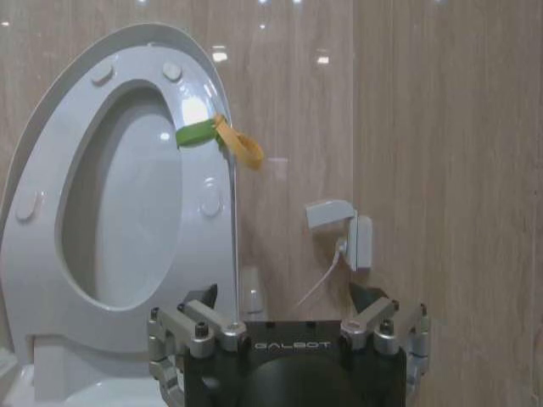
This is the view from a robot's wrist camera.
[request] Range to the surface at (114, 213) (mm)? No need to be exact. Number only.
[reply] 506
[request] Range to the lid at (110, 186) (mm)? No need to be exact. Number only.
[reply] 511
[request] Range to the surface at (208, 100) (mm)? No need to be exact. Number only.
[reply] 472
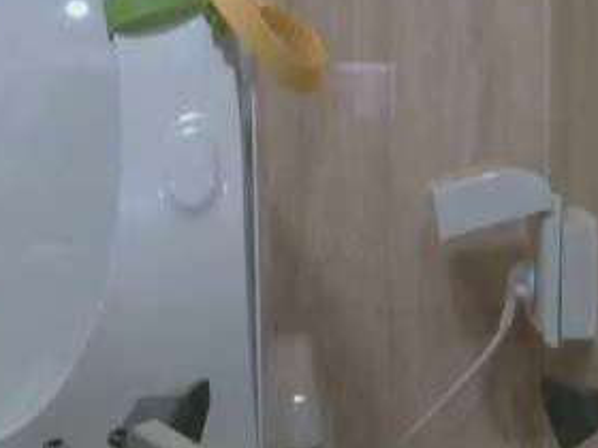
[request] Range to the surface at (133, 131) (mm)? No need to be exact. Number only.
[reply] 454
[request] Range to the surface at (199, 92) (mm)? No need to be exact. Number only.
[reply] 451
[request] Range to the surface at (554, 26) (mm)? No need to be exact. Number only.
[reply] 612
